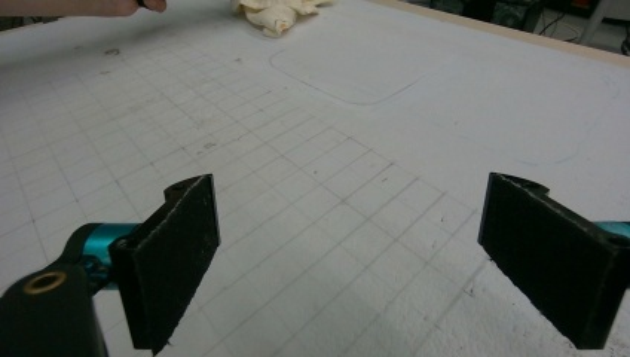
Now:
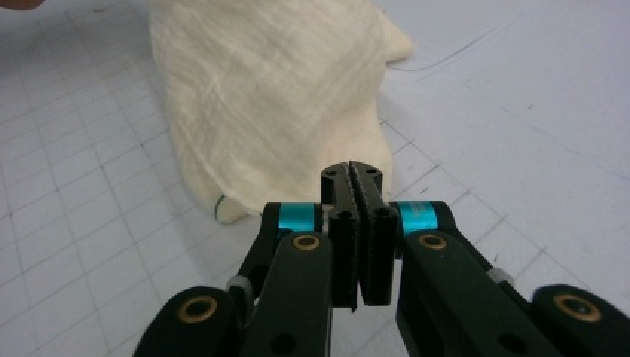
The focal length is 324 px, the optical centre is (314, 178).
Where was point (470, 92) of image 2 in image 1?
[412, 116]
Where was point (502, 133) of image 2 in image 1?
[438, 140]
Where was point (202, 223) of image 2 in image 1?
hidden
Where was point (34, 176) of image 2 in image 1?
[54, 191]
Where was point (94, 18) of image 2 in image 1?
[101, 77]
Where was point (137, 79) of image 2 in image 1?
[143, 118]
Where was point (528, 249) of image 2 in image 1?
[464, 211]
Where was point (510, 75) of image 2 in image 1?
[440, 104]
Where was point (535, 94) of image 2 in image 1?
[459, 115]
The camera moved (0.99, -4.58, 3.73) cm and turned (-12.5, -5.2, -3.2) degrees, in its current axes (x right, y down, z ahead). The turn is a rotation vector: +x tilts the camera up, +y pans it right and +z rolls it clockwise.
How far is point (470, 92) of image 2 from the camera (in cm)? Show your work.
In image 1: (412, 116)
Lens distortion: small
Corrected for the turn = (412, 116) rotated by (12.5, 5.2, 3.2) degrees = (459, 42)
Parallax in y = 42 - 92 = -50 px
Pixels from centre = 42 - 178 = -136 px
Depth = (focal length * move down - pixels from centre * move ahead) / parallax = (324 * (-4.58) - (-136) * 3.73) / (-50) = (-1483.92 - (-507.28)) / (-50) = -976.64 / (-50) = 19.5 cm
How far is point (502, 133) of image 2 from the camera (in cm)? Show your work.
In image 1: (438, 140)
Lens distortion: small
Corrected for the turn = (438, 140) rotated by (12.5, 5.2, 3.2) degrees = (485, 71)
Parallax in y = 71 - 133 = -62 px
Pixels from centre = 71 - 178 = -107 px
Depth = (focal length * move down - pixels from centre * move ahead) / parallax = (324 * (-4.58) - (-107) * 3.73) / (-62) = (-1483.92 - (-399.11)) / (-62) = -1084.81 / (-62) = 17.5 cm
